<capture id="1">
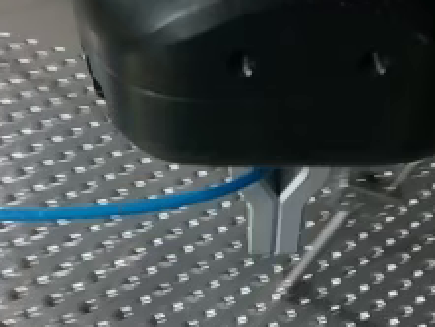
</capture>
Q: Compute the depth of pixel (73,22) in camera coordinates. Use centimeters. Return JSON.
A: {"result_cm": 47.2}
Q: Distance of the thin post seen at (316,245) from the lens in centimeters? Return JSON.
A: {"result_cm": 32.6}
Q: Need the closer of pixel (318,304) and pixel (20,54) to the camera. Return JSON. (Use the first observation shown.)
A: {"result": "pixel (318,304)"}
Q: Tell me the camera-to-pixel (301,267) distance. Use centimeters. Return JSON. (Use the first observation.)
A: {"result_cm": 34.5}
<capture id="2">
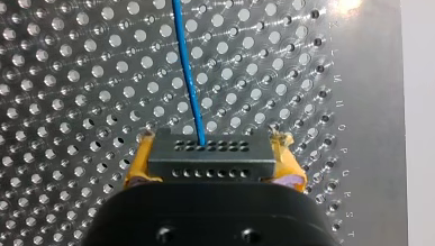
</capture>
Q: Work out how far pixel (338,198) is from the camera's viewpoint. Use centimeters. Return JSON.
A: {"result_cm": 31.9}
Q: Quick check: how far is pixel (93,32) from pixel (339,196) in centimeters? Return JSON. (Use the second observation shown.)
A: {"result_cm": 25.8}
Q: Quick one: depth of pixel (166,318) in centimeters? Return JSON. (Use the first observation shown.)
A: {"result_cm": 34.3}
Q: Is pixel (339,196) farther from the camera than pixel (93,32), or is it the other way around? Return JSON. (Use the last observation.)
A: {"result": "pixel (339,196)"}
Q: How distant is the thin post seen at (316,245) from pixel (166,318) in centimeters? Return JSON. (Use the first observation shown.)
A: {"result_cm": 9.7}
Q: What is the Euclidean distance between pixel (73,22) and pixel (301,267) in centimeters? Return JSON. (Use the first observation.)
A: {"result_cm": 26.4}
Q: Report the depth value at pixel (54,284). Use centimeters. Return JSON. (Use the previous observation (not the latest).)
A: {"result_cm": 34.1}
